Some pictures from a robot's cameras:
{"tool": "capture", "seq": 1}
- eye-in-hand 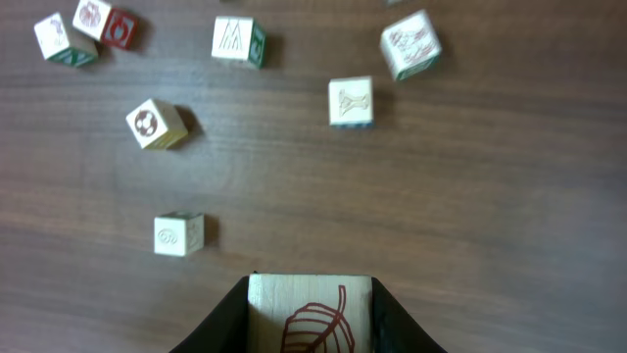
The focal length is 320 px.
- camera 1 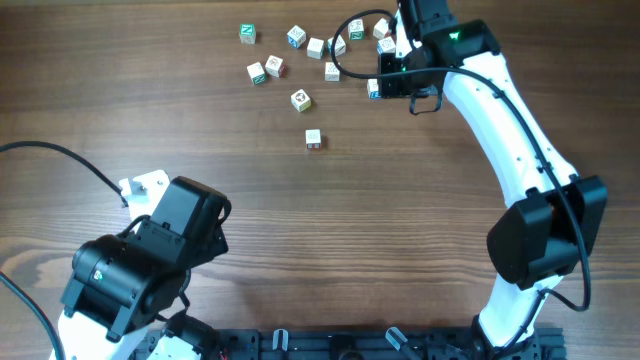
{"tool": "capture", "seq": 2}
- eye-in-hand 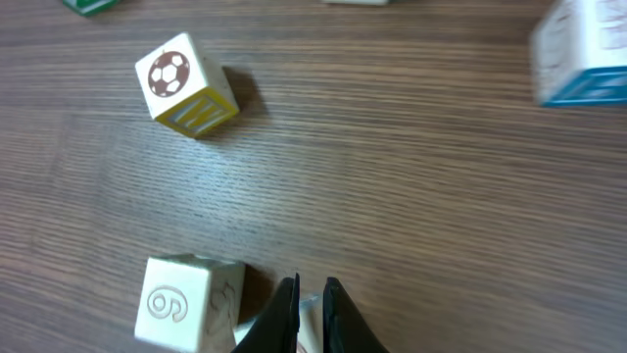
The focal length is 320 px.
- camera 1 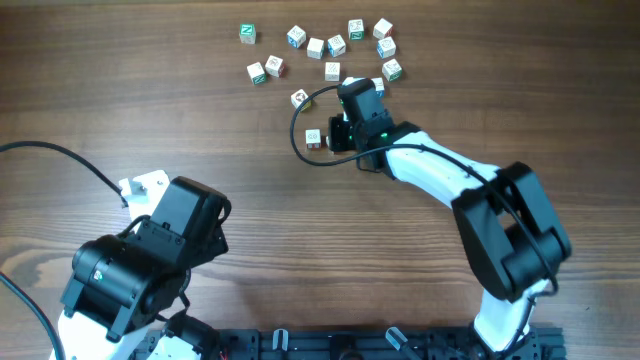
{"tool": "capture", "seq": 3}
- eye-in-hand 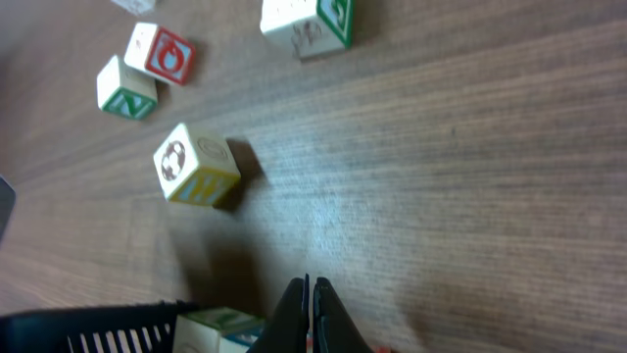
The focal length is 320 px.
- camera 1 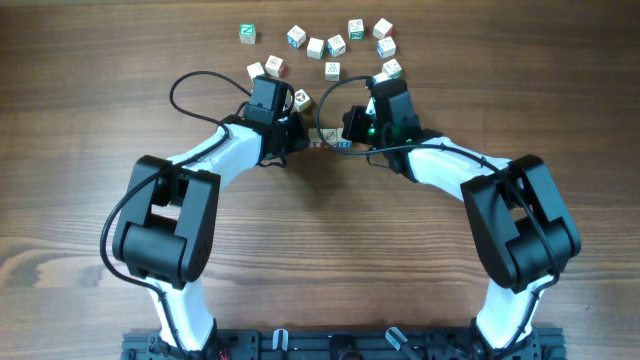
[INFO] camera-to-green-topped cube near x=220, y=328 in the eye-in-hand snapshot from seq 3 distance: 13.0 cm
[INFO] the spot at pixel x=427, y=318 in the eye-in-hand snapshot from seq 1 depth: 25.0 cm
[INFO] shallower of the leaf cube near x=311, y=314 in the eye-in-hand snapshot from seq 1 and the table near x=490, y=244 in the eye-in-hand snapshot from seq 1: the leaf cube
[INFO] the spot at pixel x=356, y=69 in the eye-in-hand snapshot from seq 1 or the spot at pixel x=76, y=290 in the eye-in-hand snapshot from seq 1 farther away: the spot at pixel x=76, y=290 in the eye-in-hand snapshot from seq 1
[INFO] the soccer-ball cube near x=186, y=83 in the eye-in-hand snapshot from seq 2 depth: 13.3 cm
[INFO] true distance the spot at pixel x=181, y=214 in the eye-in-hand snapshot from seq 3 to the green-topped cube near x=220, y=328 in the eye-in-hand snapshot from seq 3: 9.2 cm
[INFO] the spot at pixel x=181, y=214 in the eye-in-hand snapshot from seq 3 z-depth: 20.0 cm
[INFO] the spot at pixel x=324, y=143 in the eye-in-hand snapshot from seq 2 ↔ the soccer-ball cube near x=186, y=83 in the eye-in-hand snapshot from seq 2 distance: 6.4 cm
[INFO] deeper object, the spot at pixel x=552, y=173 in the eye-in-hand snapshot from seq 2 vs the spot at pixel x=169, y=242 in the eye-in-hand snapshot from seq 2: the spot at pixel x=169, y=242 in the eye-in-hand snapshot from seq 2
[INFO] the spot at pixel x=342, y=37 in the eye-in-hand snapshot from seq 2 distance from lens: 15.1 cm
